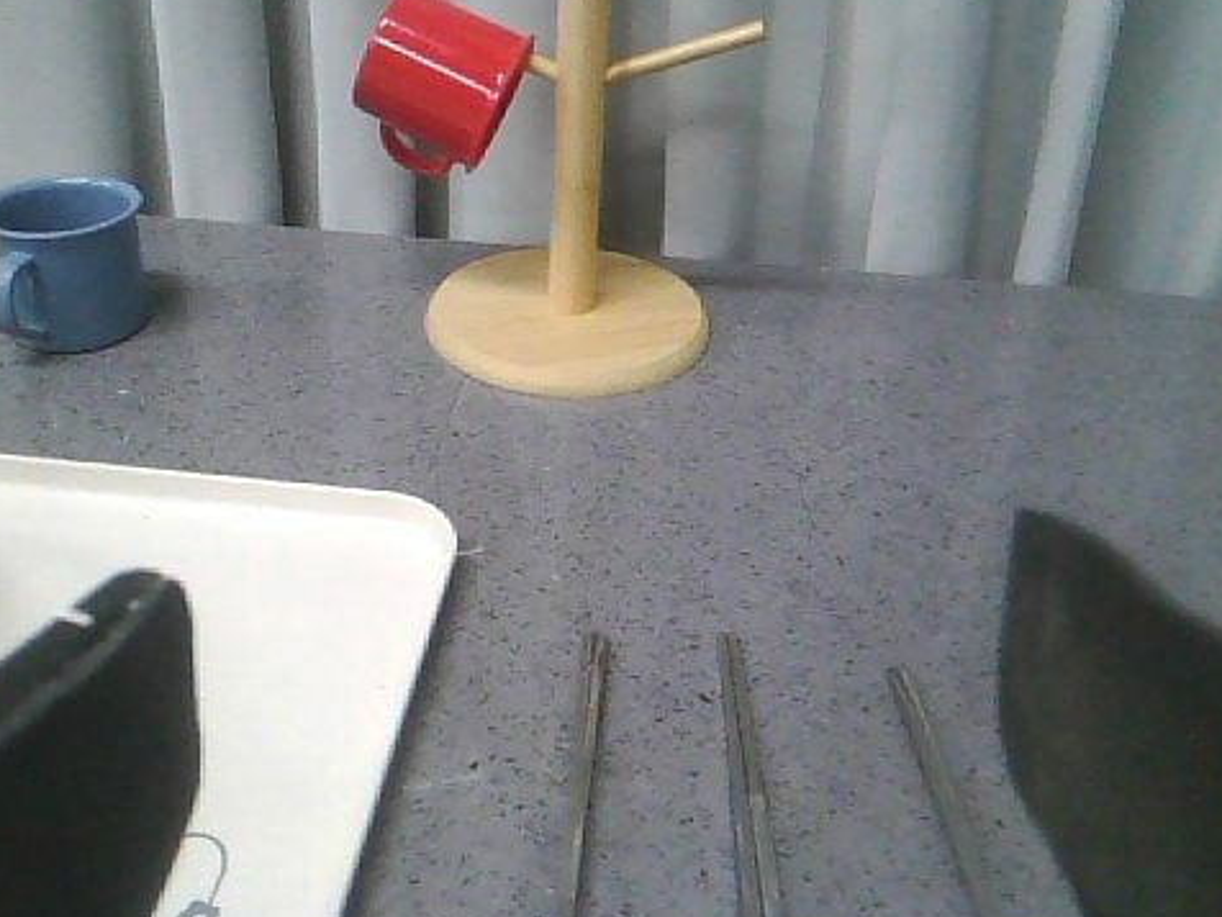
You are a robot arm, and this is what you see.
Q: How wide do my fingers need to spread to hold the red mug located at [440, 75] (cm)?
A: Approximately 7.2cm
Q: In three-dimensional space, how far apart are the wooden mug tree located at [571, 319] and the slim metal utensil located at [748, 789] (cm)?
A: Approximately 29.9cm
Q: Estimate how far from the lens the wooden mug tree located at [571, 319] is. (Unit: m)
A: Approximately 0.655m
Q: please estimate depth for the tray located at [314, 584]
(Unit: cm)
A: Approximately 47.8cm
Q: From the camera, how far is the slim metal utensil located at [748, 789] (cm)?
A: Approximately 40.1cm
